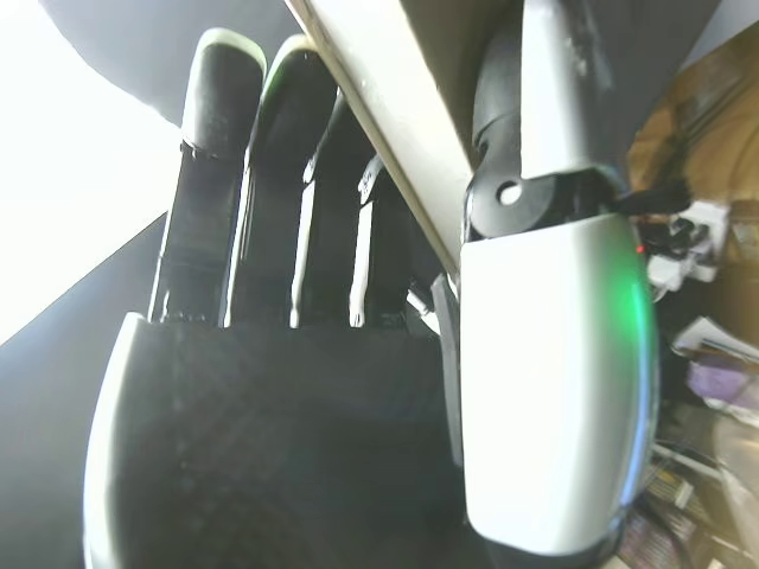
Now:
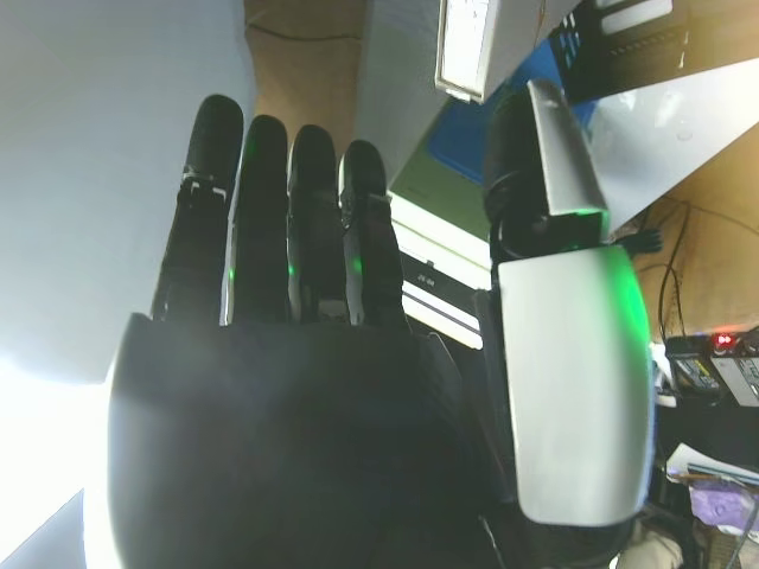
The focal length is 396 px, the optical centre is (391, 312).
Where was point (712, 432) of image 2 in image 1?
[740, 309]
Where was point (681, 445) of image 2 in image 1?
[701, 319]
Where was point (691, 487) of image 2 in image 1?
[695, 363]
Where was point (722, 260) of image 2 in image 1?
out of view
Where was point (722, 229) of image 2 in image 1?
out of view
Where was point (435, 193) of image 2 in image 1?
out of view
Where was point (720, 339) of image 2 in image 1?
out of view
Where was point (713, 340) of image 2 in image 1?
out of view
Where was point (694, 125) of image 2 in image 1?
out of view
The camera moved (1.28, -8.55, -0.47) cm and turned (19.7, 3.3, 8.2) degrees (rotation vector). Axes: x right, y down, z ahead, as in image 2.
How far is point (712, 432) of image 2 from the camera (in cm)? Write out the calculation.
In image 1: (740, 309)
Lens distortion: too large to triangulate
Depth by eye ≈ 85.5 cm
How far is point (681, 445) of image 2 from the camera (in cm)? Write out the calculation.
In image 1: (701, 319)
Lens distortion: too large to triangulate
Depth by eye ≈ 91.3 cm
